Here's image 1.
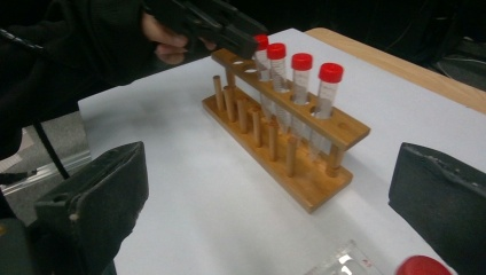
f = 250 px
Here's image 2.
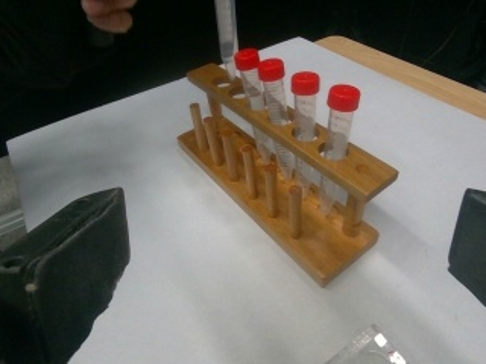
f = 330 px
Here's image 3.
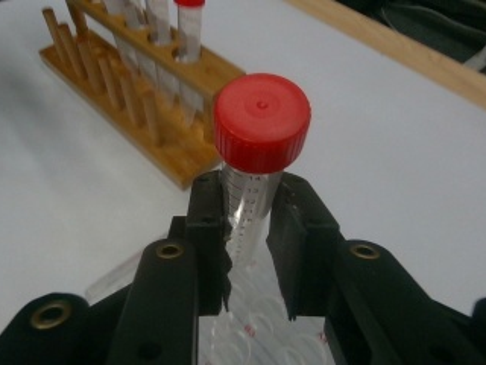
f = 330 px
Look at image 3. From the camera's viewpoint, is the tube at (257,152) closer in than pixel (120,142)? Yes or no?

yes

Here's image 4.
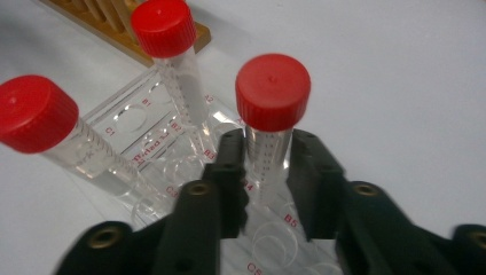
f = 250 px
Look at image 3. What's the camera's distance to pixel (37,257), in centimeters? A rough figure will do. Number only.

23

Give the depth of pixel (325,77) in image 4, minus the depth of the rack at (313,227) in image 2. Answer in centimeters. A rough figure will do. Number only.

-5

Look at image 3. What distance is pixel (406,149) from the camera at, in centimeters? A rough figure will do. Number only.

33

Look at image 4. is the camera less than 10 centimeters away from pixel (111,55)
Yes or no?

no

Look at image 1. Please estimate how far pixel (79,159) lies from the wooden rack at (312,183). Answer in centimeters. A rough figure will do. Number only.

132

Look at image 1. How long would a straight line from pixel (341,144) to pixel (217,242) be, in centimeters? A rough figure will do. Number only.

15

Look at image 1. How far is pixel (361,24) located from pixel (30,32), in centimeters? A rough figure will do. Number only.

162

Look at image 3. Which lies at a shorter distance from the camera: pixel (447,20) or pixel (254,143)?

pixel (254,143)

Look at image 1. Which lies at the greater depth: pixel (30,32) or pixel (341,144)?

pixel (30,32)

